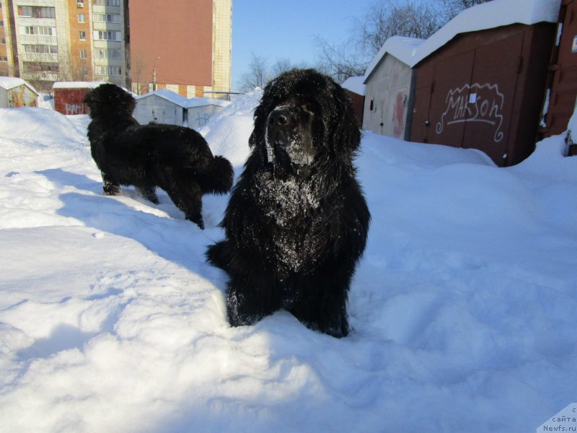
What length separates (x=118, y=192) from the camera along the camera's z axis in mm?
5234

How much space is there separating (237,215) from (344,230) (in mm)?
694

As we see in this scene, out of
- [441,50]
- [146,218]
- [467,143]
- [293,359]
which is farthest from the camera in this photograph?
[441,50]

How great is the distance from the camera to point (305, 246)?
6.81 ft

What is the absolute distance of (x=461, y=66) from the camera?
8.29 m

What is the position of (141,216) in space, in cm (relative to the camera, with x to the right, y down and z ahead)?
(-168, 0, 379)

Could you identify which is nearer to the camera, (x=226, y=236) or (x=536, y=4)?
(x=226, y=236)

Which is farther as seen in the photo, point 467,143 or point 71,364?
point 467,143

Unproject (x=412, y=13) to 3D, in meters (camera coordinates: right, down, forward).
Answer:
(9.08, -14.82, 24.22)

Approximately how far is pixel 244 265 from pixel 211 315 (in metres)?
0.38

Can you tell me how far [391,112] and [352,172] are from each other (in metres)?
12.6

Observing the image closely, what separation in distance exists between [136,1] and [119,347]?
2129 inches

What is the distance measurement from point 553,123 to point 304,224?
6.06 m

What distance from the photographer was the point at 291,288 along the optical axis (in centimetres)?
217

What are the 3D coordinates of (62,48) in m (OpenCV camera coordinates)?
(-32.76, -24.30, 48.06)

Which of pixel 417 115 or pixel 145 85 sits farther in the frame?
pixel 145 85

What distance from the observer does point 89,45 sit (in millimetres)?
49406

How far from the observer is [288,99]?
212 cm

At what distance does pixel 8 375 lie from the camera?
3.49 ft

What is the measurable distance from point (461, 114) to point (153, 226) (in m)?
7.74

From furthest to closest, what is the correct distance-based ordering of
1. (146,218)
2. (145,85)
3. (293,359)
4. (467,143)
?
(145,85) → (467,143) → (146,218) → (293,359)

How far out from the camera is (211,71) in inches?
1780

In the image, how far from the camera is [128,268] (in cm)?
220
